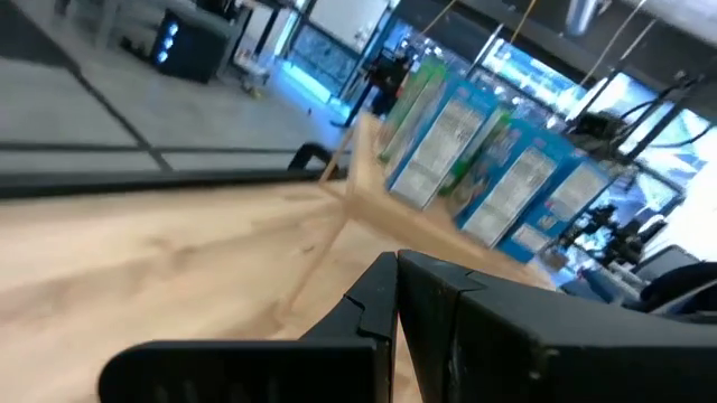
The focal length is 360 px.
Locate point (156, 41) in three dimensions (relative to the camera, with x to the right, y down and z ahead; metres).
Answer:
(-1.637, -1.302, 2.863)

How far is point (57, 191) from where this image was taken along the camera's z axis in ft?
1.11

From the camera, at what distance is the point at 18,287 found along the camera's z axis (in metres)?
0.26

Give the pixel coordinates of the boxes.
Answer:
[471, 151]

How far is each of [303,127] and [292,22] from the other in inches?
56.74

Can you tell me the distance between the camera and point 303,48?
440.4cm

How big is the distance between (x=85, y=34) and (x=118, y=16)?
304mm

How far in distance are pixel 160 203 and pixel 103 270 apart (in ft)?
0.43

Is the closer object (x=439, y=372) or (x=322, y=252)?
(x=439, y=372)

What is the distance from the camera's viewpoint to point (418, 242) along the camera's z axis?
322 millimetres

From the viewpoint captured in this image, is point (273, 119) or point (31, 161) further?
point (273, 119)

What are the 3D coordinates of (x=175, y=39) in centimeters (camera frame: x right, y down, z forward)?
(-145.8, -129.5, 281.1)

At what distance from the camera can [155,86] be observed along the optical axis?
2.70 metres

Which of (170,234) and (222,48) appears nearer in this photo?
(170,234)

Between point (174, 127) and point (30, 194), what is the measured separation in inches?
89.39

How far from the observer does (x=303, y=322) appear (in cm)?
39.9

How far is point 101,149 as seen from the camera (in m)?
1.75

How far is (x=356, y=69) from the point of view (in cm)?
427.2
